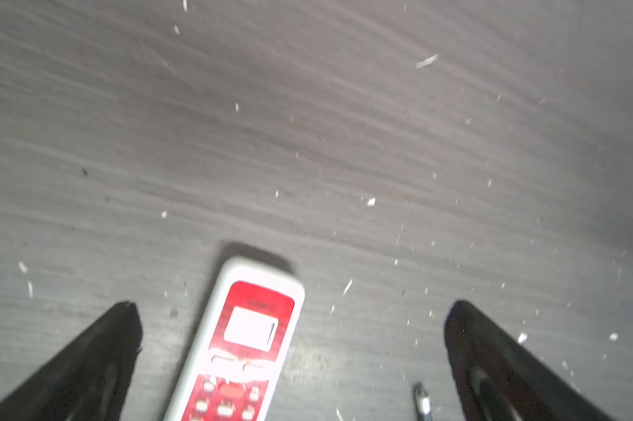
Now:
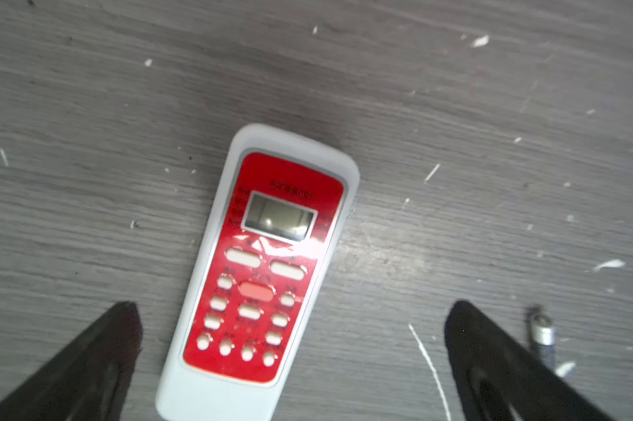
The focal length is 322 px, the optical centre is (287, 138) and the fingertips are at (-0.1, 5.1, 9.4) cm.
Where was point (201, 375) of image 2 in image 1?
out of view
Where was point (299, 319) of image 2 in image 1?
[262, 412]
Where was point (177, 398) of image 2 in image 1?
out of view
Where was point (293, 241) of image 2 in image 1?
[259, 347]
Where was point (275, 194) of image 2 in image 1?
[251, 310]
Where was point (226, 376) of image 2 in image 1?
out of view
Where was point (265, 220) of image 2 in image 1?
[241, 331]
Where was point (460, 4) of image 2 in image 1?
[359, 180]
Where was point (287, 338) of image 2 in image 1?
out of view
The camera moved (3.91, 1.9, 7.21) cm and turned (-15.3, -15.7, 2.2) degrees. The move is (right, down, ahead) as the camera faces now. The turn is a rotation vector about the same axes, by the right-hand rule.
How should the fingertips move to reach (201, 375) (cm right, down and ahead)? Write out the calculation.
Match in image 1: out of view, so can't triangulate
Depth ≈ 13.9 cm
Right of the camera ≈ -3.8 cm
Down from the camera ≈ 9.6 cm
From the fingertips = (right, down, depth) - fingertips = (-3.8, 9.6, 13.9) - (-0.1, 5.1, 9.4) = (-3.7, 4.5, 4.5) cm
Would closing now pinch that exact spot? no
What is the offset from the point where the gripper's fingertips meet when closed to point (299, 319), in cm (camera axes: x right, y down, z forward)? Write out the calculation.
Match in image 1: (262, 412)
Lens distortion: small
Without the rotation = (262, 412) rotated by (15.3, 15.7, -2.2) degrees = (356, 291)
Parallax in x = 356 - 299 = 57 px
Pixels from centre = 356 - 287 = 69 px
Depth = (focal length · move right - pixels from centre · move ahead) / parallax = (322 · 3.91 - 69 · 7.21) / 57 = (1259.02 - 497.49) / 57 = 761.53 / 57 = 13.4 cm
Right of the camera ≈ 0.5 cm
Down from the camera ≈ 7.1 cm
From the fingertips = (right, down, depth) - fingertips = (0.5, 7.1, 13.4) - (-0.1, 5.1, 9.4) = (0.6, 2.0, 4.0) cm
Would closing now pinch that exact spot? no
